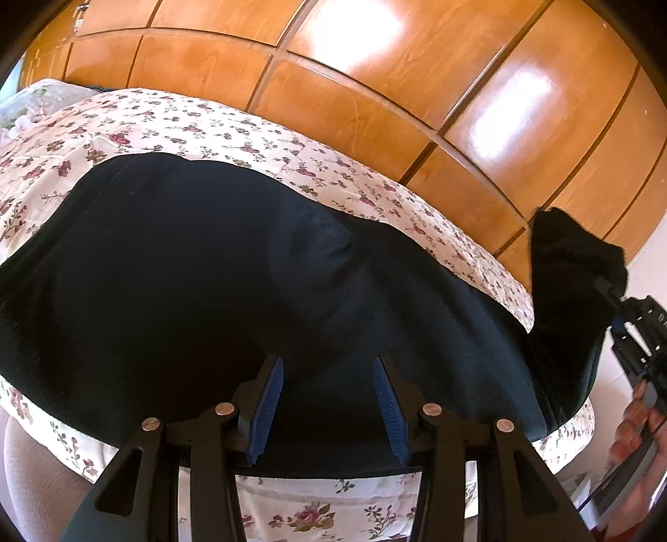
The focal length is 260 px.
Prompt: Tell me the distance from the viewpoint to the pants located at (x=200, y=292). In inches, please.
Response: 5.2 inches

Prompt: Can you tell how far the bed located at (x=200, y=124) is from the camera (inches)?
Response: 11.2 inches

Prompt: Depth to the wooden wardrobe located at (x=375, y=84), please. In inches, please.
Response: 15.0 inches

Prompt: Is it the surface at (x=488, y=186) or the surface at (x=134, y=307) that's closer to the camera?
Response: The surface at (x=134, y=307)

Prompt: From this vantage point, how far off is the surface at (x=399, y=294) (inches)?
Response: 8.3 inches

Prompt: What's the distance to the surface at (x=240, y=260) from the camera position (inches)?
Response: 6.1 inches

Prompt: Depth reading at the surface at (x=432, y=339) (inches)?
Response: 7.8 inches

